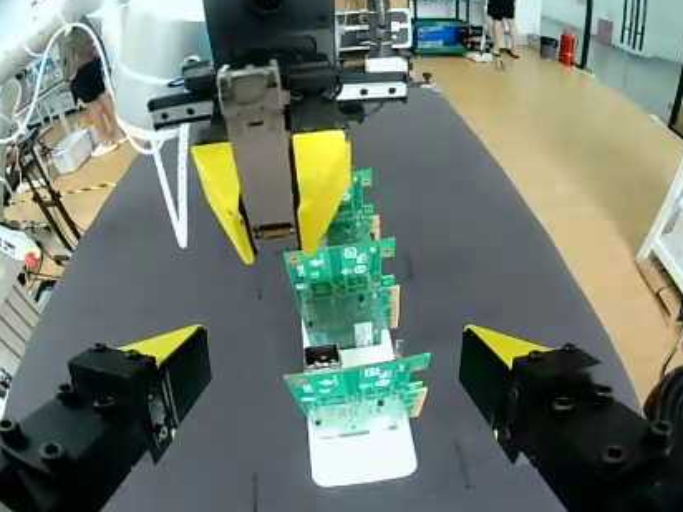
Input: Depth-wise, the module at (257, 121) or the spot at (348, 499): which comes first?
Output: module at (257, 121)
Input: How far apart, point to point, are the spot at (348, 499) and the module at (257, 121)? [cm] Leave out the unit.
Output: 25.8
Input: Camera distance of the spot at (476, 88)? [cm] Leave out the unit.
Output: 252.7
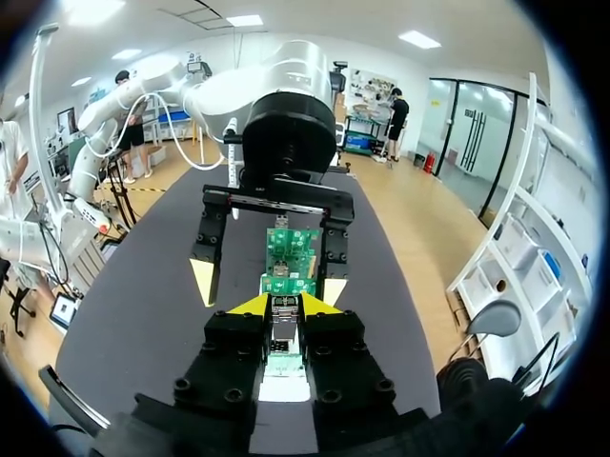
Input: Depth-wise, the module at (282, 321) or the green network card at (290, 255): which comes first?
Output: module
Input: How far apart, point to point, are the module at (282, 321) and the spot at (339, 260)? [cm] Leave out the unit.
Output: 6.7
Input: Camera distance of the spot at (314, 180)? [cm] Leave out the unit.
Output: 17.1
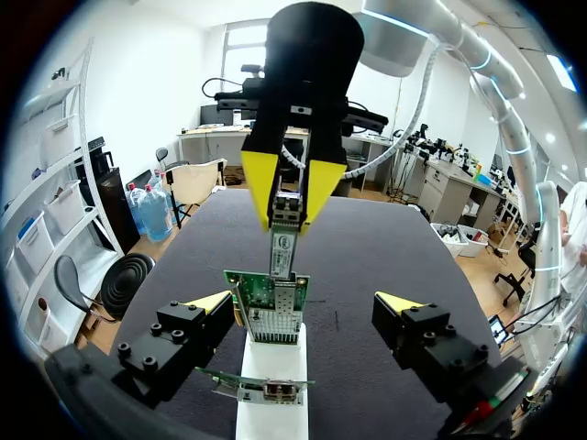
Input: Depth-wise, the optical module at (282, 236) or the spot at (150, 136): which comes first?
Output: optical module at (282, 236)
Input: How far apart, point to point, are the spot at (383, 198) and the optical module at (282, 236)? [cm] Leave out the unit.
Output: 274.2
Input: Camera distance of the spot at (239, 144)? [cm] Leave out the unit.
Output: 269.4
